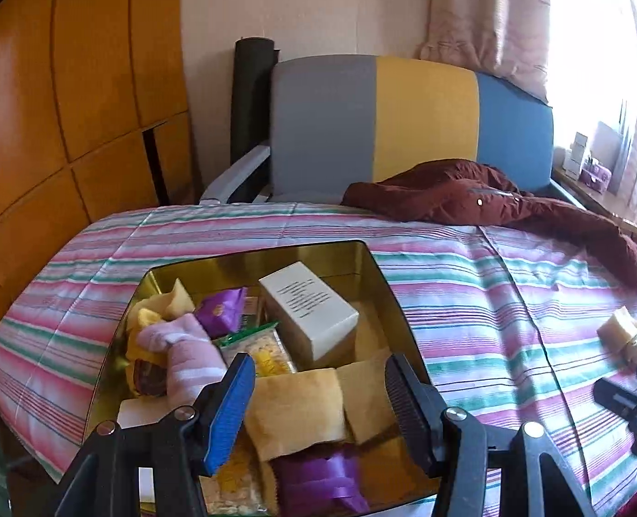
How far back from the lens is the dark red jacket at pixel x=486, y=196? 0.436m
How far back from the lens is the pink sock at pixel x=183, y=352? 0.185m
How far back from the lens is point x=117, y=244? 0.459m
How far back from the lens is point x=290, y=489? 0.140m
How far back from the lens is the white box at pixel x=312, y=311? 0.241m
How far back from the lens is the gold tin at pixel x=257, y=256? 0.328m
